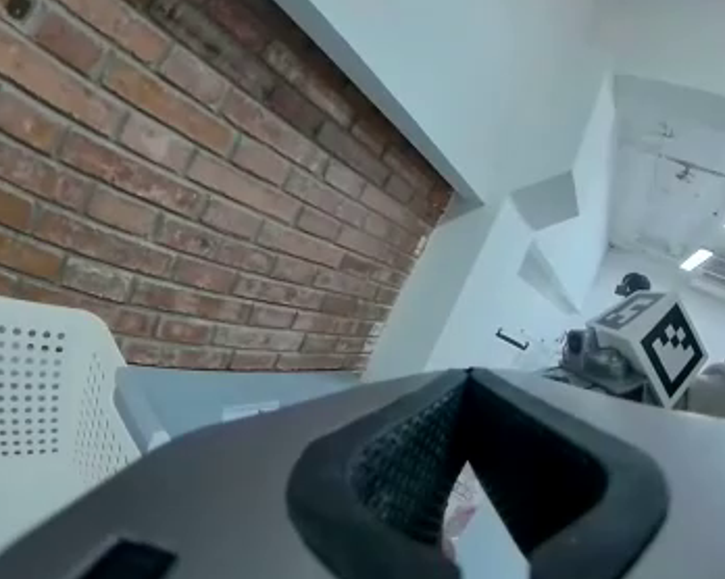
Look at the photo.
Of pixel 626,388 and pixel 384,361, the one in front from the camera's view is pixel 626,388.
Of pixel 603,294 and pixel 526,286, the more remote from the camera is pixel 603,294.
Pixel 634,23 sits 647 mm from the camera.
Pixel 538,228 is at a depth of 1119 mm.
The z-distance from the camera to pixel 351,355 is 1018 mm.
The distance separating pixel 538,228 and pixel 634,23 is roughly 1000 mm.
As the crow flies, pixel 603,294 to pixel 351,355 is 5671 mm.
